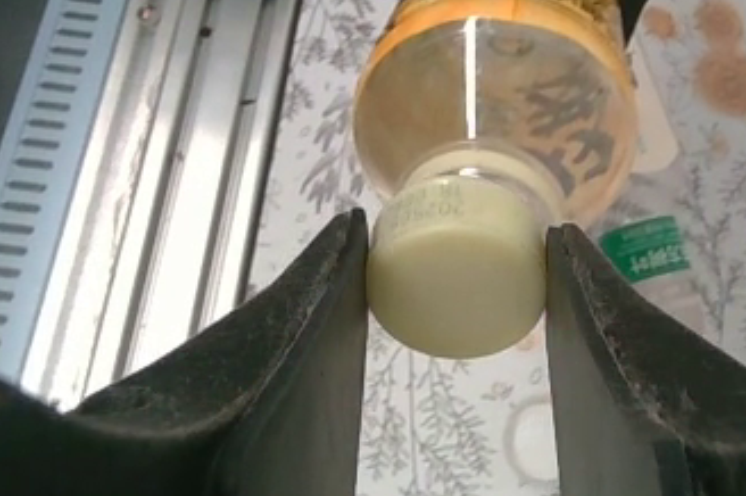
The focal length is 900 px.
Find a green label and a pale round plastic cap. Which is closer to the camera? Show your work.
Green label: pixel (644, 249), depth ≈ 42.9 cm
Pale round plastic cap: pixel (458, 260), depth ≈ 14.0 cm
Depths: 14.0 < 42.9
Closer: pale round plastic cap
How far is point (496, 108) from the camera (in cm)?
17.6
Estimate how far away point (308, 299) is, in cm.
10.6
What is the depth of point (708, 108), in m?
0.52
